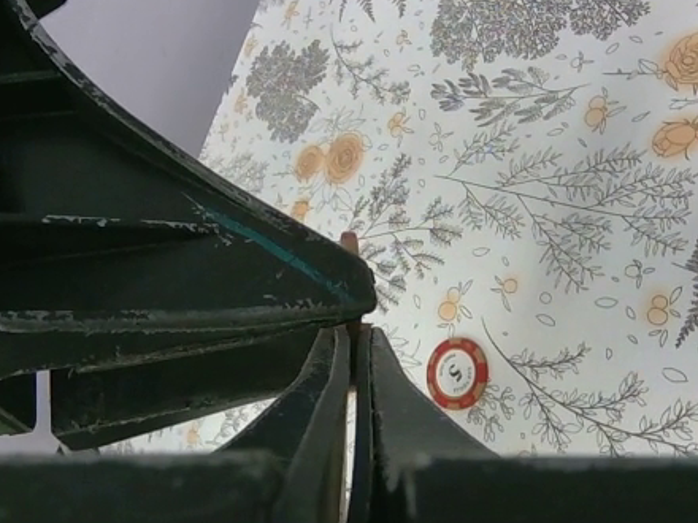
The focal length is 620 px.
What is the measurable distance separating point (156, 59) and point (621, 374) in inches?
21.00

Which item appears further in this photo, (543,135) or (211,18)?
(211,18)

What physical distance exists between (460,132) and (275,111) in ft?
0.695

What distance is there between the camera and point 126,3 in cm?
59.4

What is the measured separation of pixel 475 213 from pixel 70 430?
259mm

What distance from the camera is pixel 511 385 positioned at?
31.6 centimetres

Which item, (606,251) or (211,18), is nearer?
(606,251)

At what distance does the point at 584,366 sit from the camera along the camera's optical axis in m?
0.291

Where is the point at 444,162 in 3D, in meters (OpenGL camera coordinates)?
(0.060, 0.061, -0.386)

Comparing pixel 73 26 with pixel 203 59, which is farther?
pixel 203 59

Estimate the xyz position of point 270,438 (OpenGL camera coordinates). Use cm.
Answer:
(-1.0, -2.3, -8.2)

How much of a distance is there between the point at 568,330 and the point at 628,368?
0.113ft

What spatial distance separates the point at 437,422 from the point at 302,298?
0.047m

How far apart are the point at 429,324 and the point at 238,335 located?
0.822 feet

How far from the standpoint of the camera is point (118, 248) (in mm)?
127

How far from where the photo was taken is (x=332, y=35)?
1.655 feet

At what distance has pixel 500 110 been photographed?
1.192 feet

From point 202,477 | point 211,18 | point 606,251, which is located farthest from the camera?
point 211,18

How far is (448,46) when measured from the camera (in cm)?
40.7

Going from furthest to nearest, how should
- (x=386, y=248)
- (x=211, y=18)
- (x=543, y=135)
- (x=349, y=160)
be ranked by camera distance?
(x=211, y=18)
(x=349, y=160)
(x=386, y=248)
(x=543, y=135)

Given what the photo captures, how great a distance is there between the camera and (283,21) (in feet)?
1.856

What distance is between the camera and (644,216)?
28.7 cm

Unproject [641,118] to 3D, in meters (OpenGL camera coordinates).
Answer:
(0.143, 0.070, -0.300)
